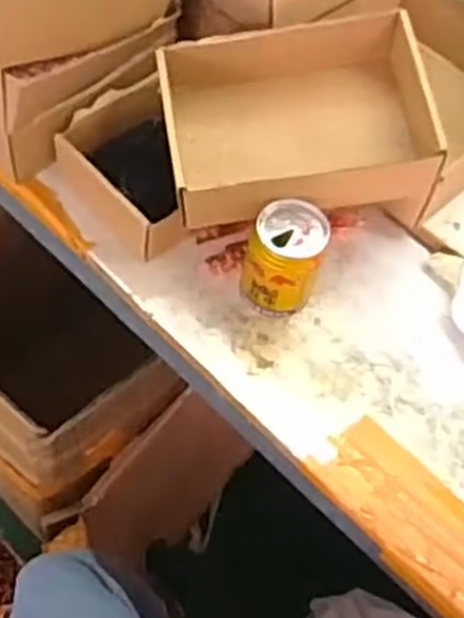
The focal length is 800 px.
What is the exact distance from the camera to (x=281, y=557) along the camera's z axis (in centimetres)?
117.0

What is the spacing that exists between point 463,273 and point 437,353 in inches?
3.06

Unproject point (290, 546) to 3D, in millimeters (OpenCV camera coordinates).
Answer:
(88, 357, 1176)

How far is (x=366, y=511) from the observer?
622 mm

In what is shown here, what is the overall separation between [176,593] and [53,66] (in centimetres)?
80.9

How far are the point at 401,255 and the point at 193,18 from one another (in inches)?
11.62

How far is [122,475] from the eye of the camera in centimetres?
97.4

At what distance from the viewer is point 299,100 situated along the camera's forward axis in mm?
739

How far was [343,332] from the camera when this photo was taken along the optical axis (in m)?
0.713

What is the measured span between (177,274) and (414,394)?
0.230 m

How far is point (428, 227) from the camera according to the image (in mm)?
763

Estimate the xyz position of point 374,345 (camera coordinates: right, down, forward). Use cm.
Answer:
(12.2, 3.4, 70.8)

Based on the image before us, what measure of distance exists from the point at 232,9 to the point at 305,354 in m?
0.321

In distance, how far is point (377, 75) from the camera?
74.6 cm

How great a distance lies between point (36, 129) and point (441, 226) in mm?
375

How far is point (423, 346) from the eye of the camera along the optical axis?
27.97 inches

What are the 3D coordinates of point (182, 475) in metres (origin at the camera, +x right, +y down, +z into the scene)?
(-0.068, 0.231, 1.079)

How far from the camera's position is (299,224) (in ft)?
2.163
